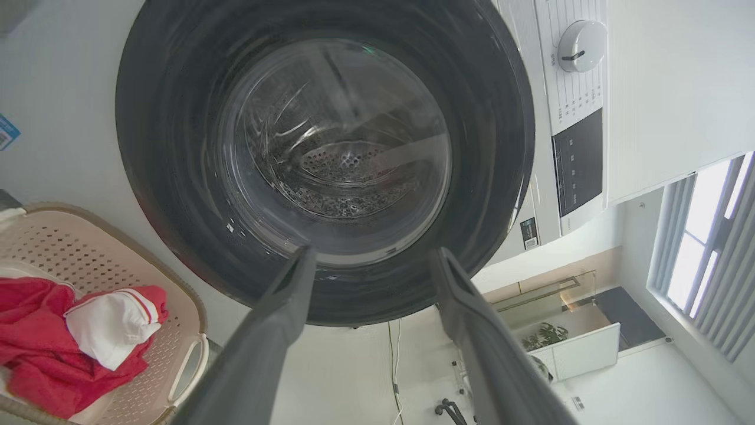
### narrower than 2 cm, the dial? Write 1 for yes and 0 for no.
0

